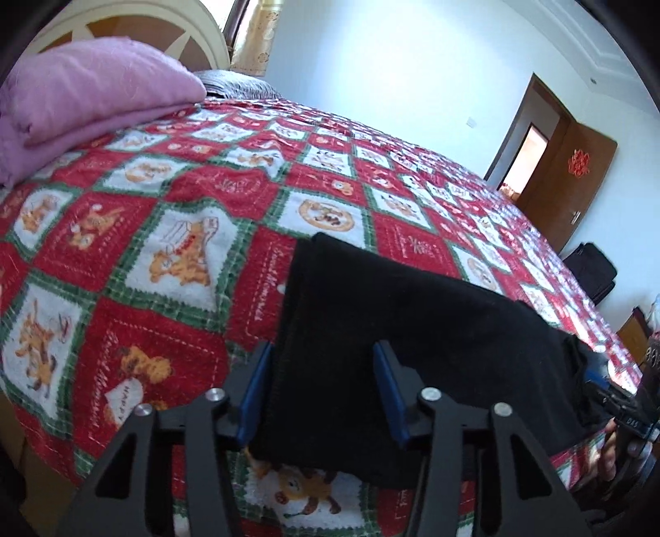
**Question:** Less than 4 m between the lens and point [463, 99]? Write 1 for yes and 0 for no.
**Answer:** 1

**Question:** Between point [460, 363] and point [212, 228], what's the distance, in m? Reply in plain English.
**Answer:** Looks like 0.183 m.

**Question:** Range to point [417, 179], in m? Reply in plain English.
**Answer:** Close to 0.516 m.

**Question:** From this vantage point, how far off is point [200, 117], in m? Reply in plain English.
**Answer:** It's roughly 0.412 m from the lens.

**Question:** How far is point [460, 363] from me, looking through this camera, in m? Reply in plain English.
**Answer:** About 0.140 m.

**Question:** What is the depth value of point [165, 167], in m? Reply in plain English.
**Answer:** I'd say 0.205 m.

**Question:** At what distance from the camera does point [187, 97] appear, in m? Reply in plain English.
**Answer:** Close to 0.422 m.

